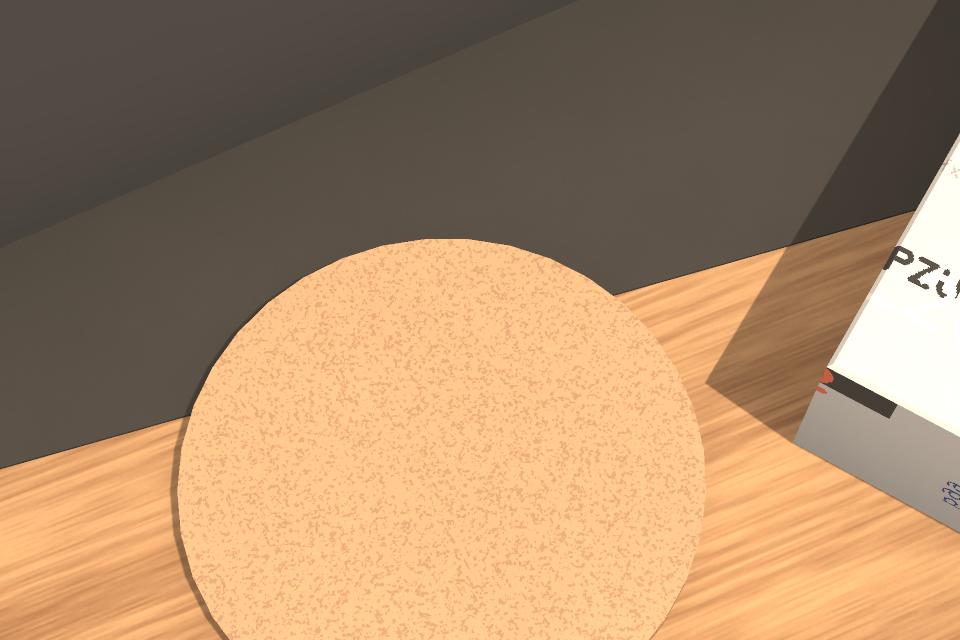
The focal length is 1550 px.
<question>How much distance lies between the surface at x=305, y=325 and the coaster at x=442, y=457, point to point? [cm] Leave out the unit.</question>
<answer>4.1</answer>
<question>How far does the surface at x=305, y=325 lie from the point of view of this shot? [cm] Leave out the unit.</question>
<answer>31.9</answer>
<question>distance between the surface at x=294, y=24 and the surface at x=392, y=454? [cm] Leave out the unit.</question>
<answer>9.0</answer>
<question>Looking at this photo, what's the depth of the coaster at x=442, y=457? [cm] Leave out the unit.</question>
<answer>30.6</answer>
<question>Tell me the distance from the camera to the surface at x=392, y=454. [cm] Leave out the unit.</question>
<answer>30.7</answer>
